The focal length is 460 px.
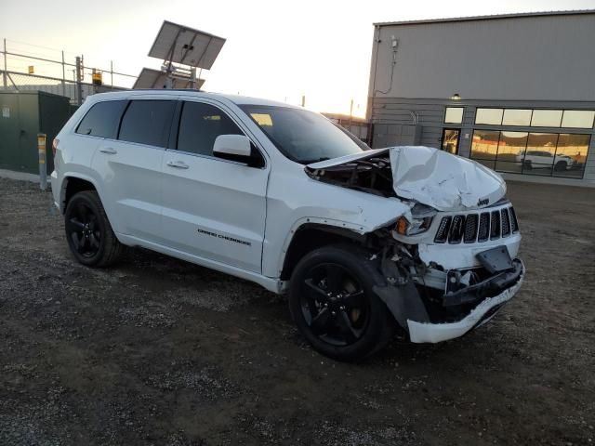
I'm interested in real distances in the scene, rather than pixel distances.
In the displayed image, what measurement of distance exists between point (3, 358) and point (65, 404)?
816 mm

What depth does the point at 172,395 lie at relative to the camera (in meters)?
2.87

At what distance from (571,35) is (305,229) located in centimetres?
2359

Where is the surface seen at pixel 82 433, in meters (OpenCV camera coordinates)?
(-1.16, 1.13, 2.49)

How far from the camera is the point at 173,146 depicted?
13.9 feet

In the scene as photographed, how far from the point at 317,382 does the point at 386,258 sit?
3.09ft

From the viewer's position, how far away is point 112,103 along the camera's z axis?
493 cm

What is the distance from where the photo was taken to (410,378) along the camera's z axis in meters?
3.20

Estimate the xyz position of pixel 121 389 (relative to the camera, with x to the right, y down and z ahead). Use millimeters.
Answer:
(-1103, 1044, 2898)

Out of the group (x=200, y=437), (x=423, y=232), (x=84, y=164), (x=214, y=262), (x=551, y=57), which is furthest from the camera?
(x=551, y=57)

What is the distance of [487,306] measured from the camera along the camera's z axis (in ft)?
9.99

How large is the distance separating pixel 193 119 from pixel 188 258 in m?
1.27

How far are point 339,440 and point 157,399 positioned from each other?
1.13m

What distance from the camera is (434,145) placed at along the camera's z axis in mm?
24922

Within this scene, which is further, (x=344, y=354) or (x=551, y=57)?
(x=551, y=57)

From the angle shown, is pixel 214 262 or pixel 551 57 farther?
pixel 551 57

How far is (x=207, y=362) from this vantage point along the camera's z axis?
3.26 m

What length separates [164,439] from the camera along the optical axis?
8.12 ft

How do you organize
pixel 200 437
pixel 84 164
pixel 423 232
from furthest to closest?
pixel 84 164, pixel 423 232, pixel 200 437

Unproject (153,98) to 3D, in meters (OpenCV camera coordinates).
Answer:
(-1.42, -1.23, 4.57)

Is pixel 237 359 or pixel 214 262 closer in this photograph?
pixel 237 359

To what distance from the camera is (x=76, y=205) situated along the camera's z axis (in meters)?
5.04

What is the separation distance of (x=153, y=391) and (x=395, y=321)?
63.5 inches
